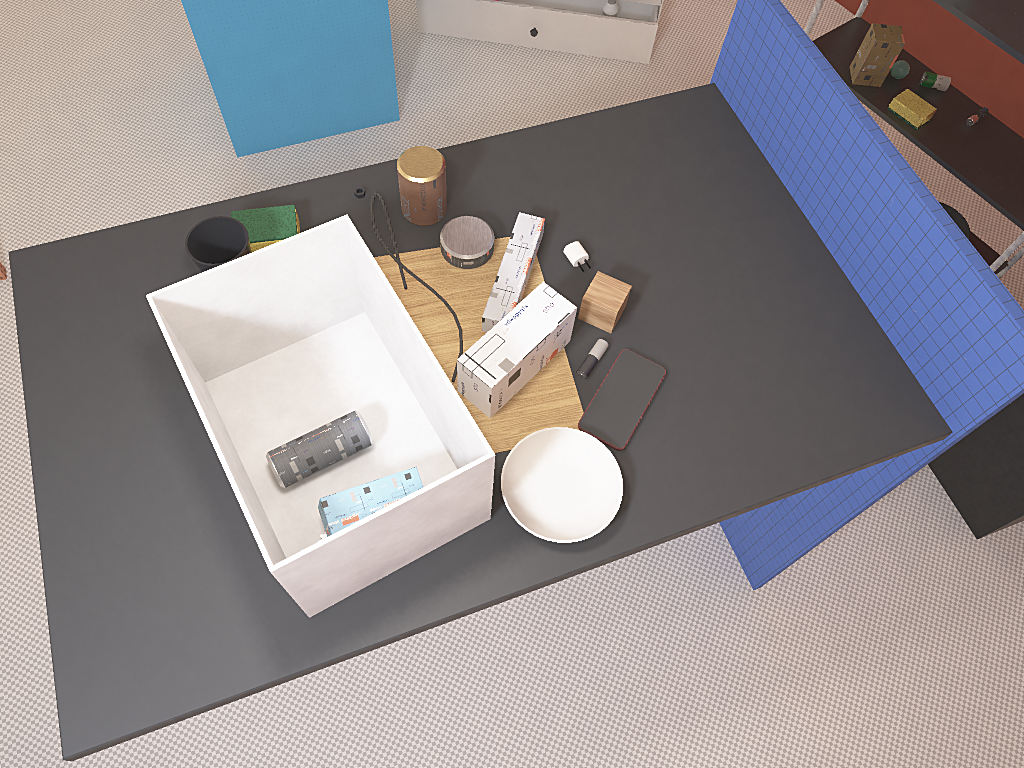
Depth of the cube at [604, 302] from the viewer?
116.5 cm.

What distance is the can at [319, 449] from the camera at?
103.5 cm.

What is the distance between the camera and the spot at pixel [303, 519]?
104.2 cm.

